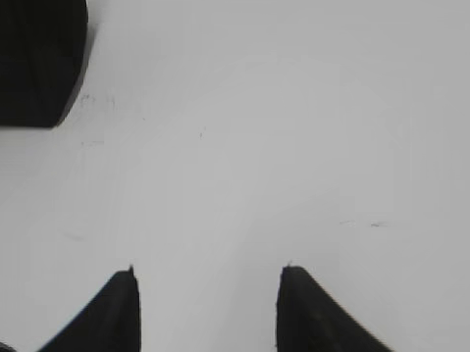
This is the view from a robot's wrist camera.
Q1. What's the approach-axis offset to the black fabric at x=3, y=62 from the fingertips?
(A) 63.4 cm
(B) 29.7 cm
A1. B

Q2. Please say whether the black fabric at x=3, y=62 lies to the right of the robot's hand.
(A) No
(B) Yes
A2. A

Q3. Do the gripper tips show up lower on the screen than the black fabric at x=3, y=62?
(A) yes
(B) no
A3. A

